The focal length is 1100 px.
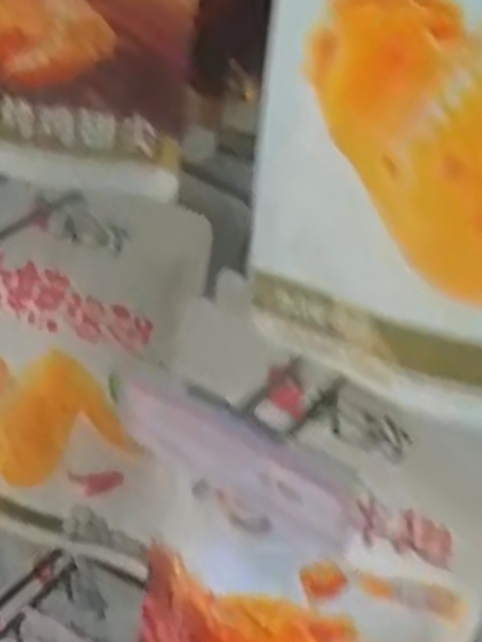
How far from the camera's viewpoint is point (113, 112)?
16.77 inches

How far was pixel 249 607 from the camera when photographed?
1.865ft

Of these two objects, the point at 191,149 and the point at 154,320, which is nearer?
the point at 191,149

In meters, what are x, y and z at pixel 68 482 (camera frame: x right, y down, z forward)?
(-0.107, 0.099, 0.689)

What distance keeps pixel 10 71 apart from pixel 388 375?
0.194 meters

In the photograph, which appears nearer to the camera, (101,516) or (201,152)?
(201,152)

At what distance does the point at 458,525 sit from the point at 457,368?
186 mm

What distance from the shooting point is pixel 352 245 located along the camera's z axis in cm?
33.3

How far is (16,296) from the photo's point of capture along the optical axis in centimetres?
65.8

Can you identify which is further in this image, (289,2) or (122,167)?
(122,167)

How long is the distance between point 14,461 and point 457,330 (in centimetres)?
44.9

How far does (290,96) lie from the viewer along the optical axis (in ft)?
1.071

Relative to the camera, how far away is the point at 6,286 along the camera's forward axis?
0.662 metres

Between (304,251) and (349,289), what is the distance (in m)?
0.018

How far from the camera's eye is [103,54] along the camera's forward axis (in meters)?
0.413

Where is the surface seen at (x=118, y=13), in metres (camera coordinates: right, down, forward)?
(-0.046, -0.116, 0.402)

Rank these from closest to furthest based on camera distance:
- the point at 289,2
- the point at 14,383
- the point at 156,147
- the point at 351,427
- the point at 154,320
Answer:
1. the point at 289,2
2. the point at 156,147
3. the point at 351,427
4. the point at 154,320
5. the point at 14,383

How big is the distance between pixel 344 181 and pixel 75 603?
1.942 feet

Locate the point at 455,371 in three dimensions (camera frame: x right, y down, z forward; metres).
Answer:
(0.063, 0.014, 0.337)

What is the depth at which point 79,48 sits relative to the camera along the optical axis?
1.352 feet

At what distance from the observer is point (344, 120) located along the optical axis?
320 millimetres

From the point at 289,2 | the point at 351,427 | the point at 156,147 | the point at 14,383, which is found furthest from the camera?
the point at 14,383

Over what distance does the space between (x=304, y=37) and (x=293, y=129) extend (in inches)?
1.08
